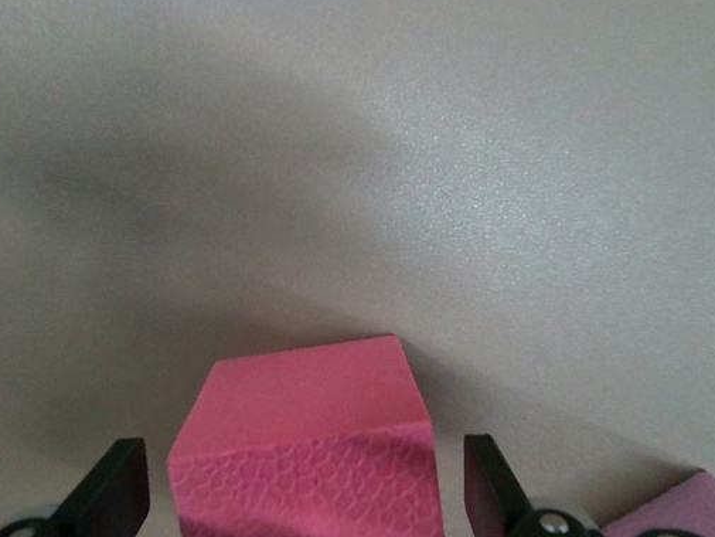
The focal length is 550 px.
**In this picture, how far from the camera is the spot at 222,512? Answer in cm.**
I'd say 12.2 cm.

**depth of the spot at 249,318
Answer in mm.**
It's roughly 174 mm from the lens.

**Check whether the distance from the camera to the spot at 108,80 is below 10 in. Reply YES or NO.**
YES

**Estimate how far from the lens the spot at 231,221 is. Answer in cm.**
The spot at 231,221 sits about 16.9 cm away.

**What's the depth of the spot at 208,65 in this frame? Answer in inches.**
Roughly 6.3 in.

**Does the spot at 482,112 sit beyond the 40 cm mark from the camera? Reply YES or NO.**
NO

